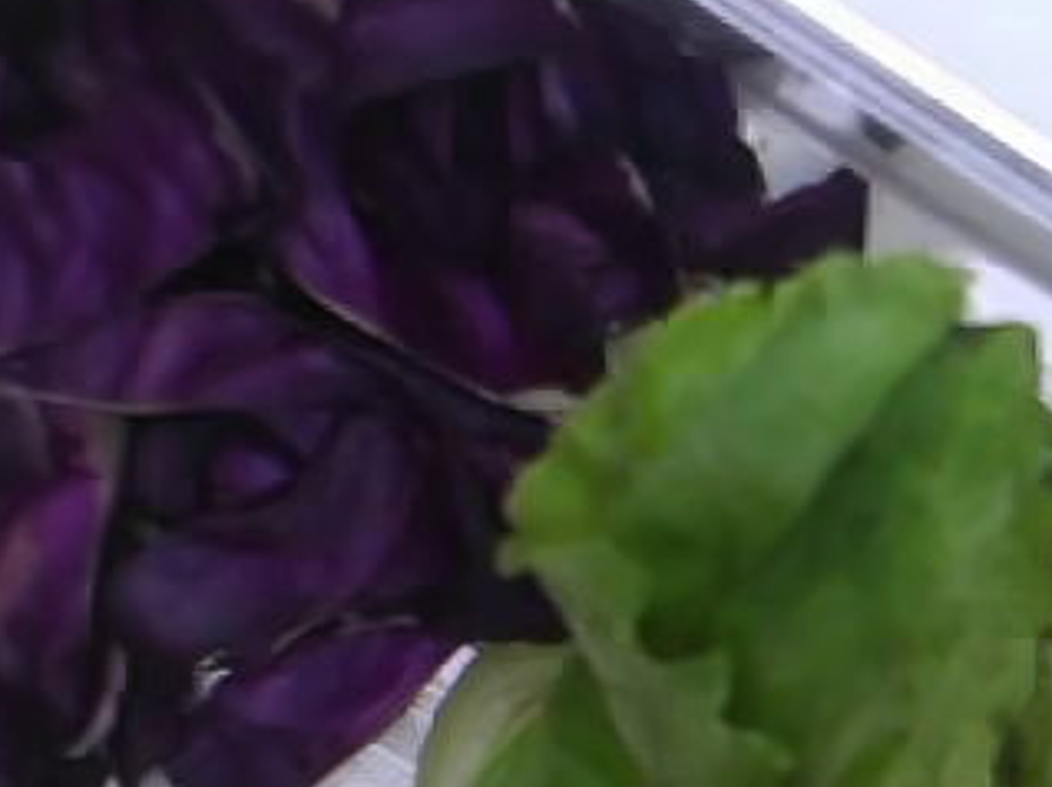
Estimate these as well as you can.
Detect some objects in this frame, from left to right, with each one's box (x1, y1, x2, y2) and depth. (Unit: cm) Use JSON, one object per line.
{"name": "purple cabbage piece", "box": [106, 417, 453, 668], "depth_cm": 19.3}
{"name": "purple cabbage piece", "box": [126, 413, 308, 529], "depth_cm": 19.6}
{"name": "purple cabbage piece", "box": [685, 169, 870, 281], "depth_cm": 18.6}

